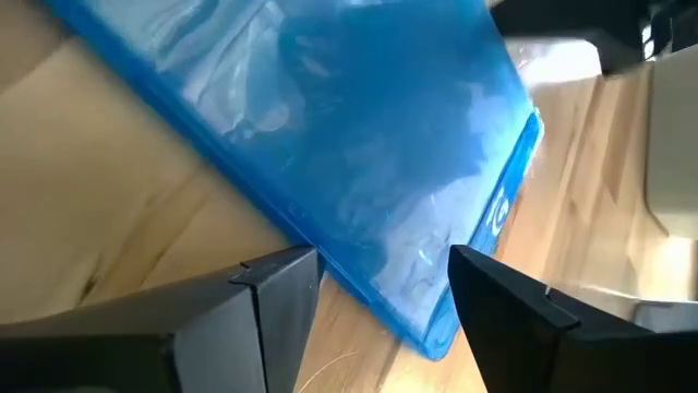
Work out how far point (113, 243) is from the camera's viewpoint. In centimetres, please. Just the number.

7.4

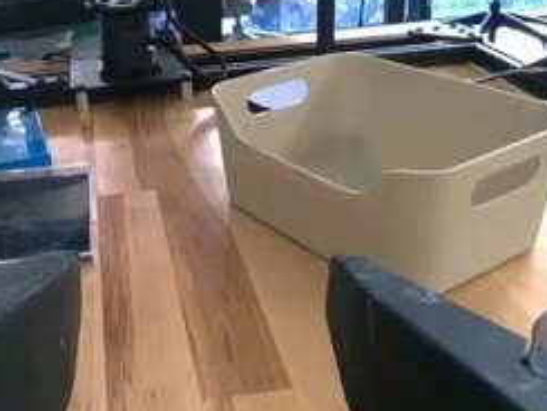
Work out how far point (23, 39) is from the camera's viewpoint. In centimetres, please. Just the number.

95.6

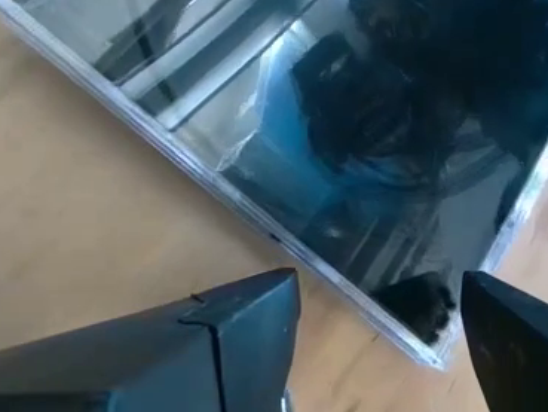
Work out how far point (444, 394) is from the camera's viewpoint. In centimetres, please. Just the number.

11.0

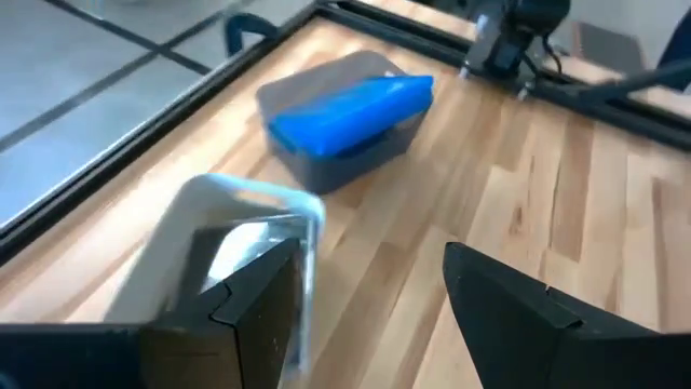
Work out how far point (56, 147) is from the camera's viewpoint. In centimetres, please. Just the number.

156.4

